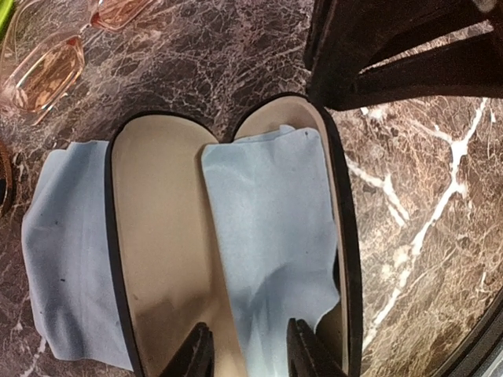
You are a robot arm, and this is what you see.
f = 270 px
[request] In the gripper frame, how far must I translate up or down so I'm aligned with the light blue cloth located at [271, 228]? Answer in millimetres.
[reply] 24 millimeters up
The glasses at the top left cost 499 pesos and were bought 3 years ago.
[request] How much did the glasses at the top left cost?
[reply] The glasses cost 499 pesos.
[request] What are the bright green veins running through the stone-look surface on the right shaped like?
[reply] The veins are white rather than green, and they branch like jagged cracks.
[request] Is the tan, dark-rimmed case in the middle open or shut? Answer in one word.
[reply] Open
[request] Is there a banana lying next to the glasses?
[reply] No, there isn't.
